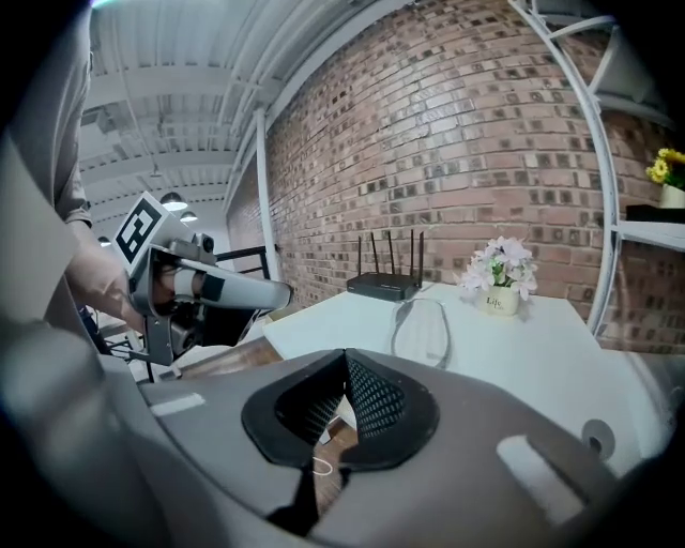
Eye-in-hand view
* **lens-to-surface at 216,143 distance:** 2156 mm.
* **the bagged footwear @ 423,330 / the surface at 291,156 distance:** 1592 mm.
* **dist the surface at 324,120 to the surface at 252,184:** 1838 mm.
* **the surface at 324,120-the bagged footwear @ 423,330 closer to camera:** The bagged footwear @ 423,330.
